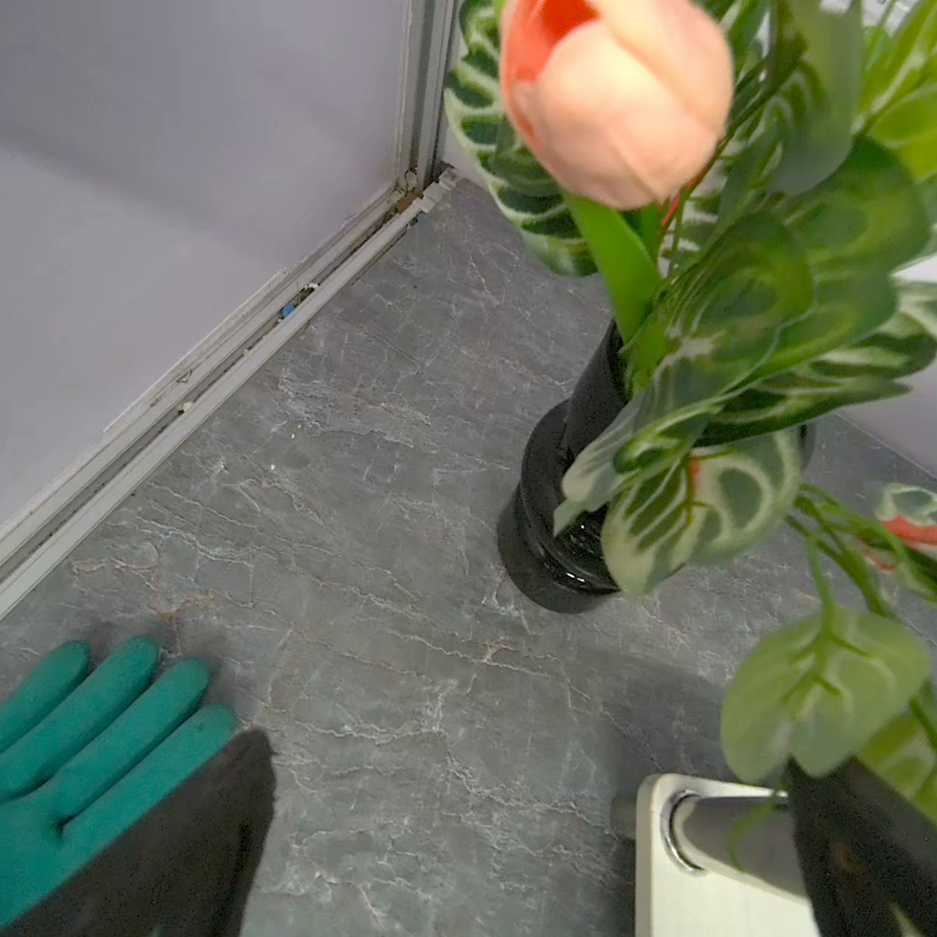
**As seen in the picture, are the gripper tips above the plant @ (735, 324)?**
Nope.

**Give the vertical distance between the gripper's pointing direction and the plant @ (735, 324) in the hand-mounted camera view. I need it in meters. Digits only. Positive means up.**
+0.06

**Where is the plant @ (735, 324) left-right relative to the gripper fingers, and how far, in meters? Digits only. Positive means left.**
-0.04

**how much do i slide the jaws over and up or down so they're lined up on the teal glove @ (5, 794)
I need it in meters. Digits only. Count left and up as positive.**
+0.21, -0.12

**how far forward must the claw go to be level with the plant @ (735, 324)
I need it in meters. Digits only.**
0.04

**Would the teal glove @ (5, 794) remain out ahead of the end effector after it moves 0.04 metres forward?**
Yep.

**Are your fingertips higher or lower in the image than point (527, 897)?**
Higher.

